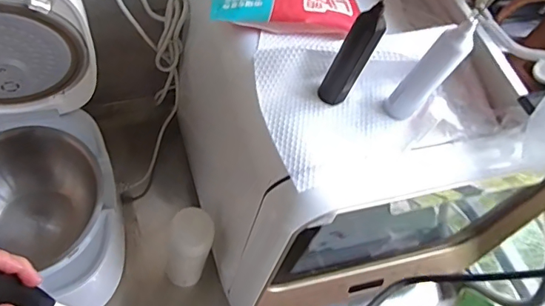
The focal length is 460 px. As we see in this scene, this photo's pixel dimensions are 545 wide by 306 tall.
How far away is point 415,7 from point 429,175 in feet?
0.753

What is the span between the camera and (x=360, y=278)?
30.02 inches

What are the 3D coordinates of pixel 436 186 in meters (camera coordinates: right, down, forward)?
(0.155, 0.030, 0.496)

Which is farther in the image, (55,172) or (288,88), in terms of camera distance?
(55,172)

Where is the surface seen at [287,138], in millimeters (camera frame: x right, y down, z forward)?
(13, -15, 480)

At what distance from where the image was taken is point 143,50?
0.789m

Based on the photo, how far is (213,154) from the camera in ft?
2.919

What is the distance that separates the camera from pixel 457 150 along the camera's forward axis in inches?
20.77

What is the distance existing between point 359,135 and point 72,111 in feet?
1.512

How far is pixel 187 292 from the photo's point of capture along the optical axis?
0.889 meters

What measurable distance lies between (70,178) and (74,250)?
0.118 metres

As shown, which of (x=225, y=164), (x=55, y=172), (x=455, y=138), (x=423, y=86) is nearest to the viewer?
(x=423, y=86)

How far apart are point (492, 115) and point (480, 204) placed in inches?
12.46

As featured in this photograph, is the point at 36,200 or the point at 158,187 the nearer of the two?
the point at 36,200

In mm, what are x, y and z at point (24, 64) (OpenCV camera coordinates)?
(-341, -120, 577)

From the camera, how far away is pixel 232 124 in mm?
867

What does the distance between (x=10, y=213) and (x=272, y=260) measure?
1.542ft

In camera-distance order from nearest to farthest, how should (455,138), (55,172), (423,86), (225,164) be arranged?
(423,86)
(455,138)
(55,172)
(225,164)

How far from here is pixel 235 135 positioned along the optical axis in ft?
2.854

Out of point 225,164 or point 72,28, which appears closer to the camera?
point 72,28

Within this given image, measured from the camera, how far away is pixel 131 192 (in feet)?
2.888

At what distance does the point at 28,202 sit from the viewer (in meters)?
0.733

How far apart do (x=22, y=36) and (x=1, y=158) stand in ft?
0.794
